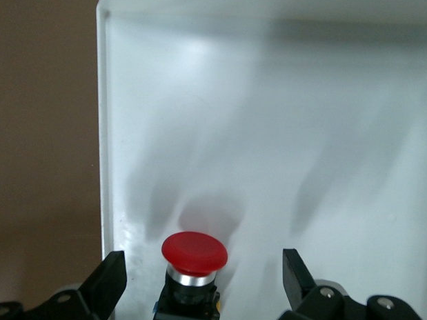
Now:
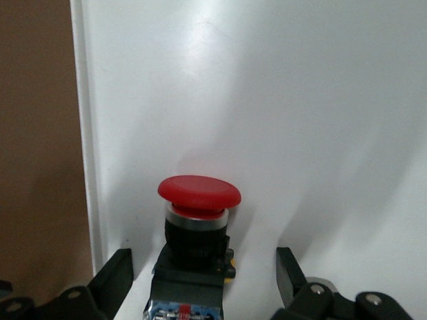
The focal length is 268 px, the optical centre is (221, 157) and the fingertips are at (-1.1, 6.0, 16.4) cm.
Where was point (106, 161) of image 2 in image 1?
[119, 215]
